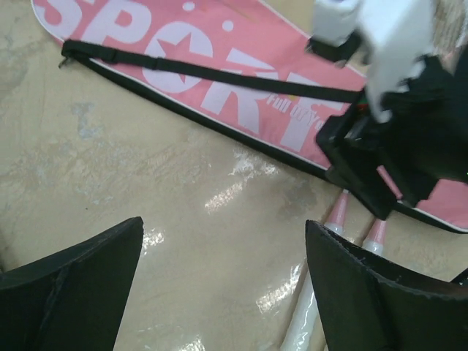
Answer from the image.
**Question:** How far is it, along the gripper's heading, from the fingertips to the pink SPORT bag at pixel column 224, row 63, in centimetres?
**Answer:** About 29.5 centimetres, forward only.

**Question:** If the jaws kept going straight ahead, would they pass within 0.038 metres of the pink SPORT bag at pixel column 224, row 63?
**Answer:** no

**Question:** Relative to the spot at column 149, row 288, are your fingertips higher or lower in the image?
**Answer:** In the image, the fingertips appear higher than the spot at column 149, row 288.

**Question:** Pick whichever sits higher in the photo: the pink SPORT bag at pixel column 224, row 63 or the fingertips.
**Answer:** The pink SPORT bag at pixel column 224, row 63 is higher in the photo.

